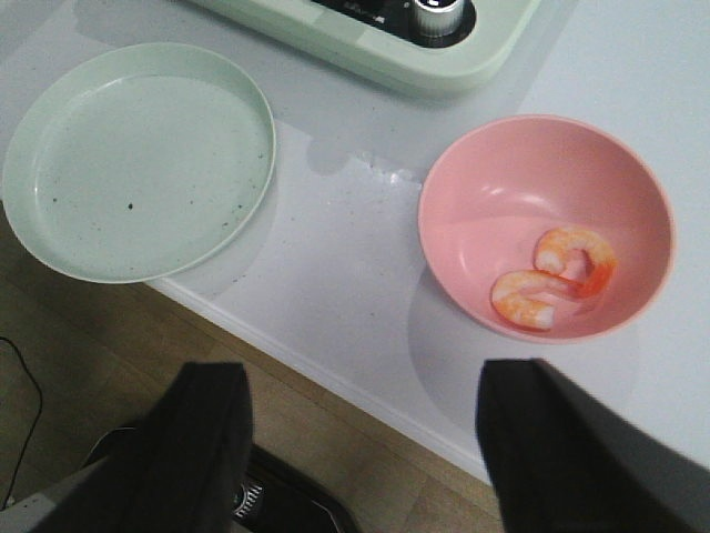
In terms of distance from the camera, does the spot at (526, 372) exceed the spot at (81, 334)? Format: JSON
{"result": false}

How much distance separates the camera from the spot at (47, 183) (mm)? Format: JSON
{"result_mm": 384}

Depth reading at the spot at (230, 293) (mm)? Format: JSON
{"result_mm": 350}

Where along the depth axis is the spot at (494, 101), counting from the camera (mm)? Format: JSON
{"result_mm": 395}

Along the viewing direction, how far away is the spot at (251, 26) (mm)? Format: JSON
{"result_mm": 393}

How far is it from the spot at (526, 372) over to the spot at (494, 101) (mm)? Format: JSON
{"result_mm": 326}

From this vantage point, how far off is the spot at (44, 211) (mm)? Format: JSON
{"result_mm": 374}

